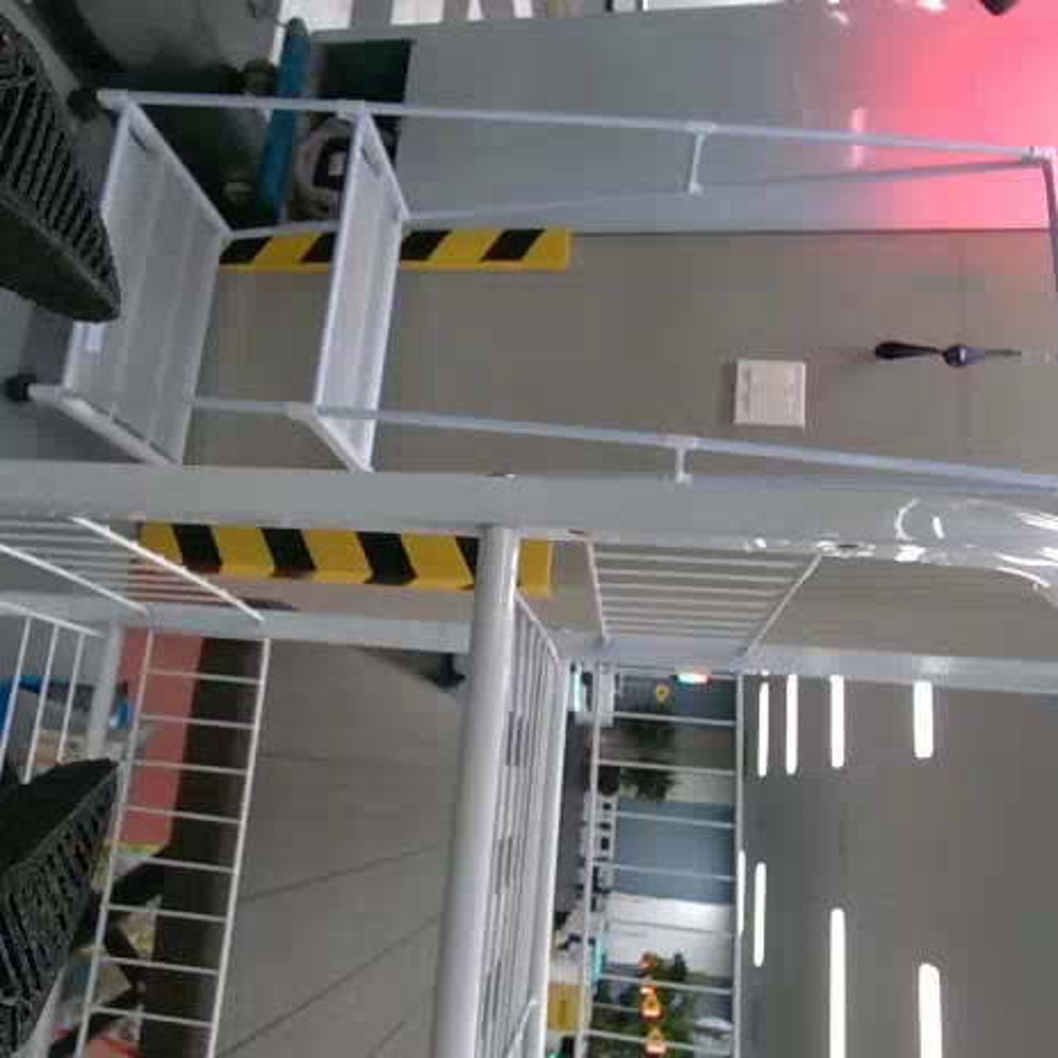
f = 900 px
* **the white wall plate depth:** 1.6 m
